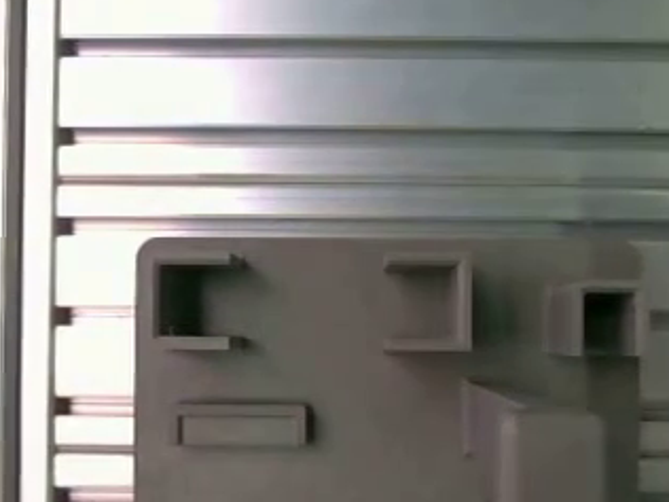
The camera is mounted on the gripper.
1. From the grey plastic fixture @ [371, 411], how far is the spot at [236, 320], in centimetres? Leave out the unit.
7.1
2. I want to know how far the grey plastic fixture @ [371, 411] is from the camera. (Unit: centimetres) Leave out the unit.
35.8
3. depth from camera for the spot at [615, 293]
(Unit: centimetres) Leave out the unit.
32.5
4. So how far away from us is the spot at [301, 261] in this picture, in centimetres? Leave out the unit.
36.5
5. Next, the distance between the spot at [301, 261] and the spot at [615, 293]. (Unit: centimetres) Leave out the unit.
13.1
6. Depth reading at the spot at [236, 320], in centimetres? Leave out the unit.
36.4
